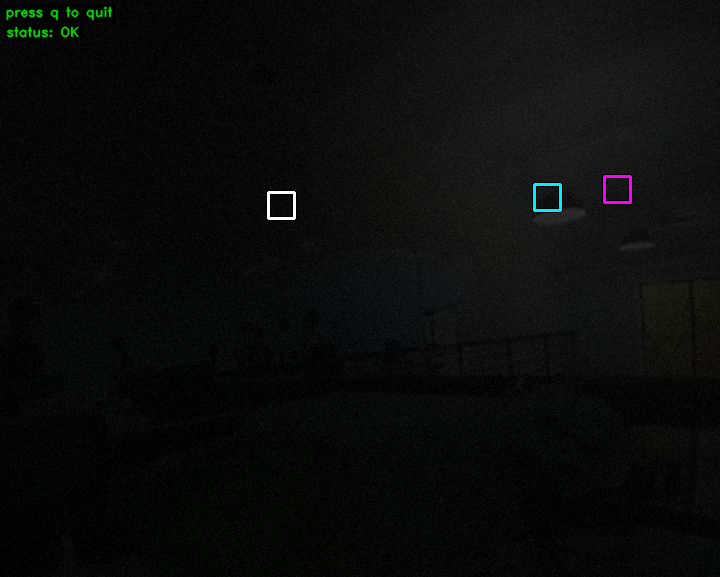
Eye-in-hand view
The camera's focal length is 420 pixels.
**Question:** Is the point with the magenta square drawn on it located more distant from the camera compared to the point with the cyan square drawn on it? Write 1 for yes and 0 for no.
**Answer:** 1

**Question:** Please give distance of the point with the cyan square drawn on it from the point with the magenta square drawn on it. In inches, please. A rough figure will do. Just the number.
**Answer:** 91

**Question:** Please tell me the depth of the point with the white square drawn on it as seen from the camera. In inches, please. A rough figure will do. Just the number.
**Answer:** 143

